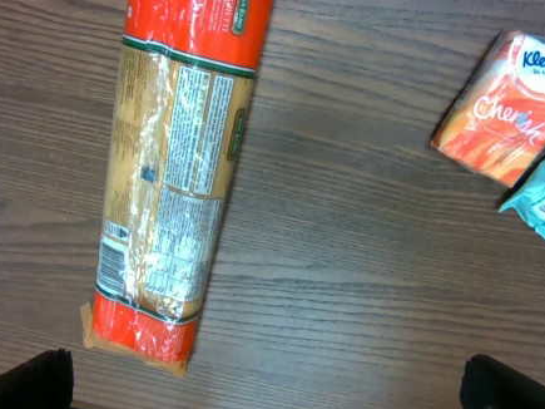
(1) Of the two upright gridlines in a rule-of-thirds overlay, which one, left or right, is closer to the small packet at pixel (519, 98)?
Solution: right
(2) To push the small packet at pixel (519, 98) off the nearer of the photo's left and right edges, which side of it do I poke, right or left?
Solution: left
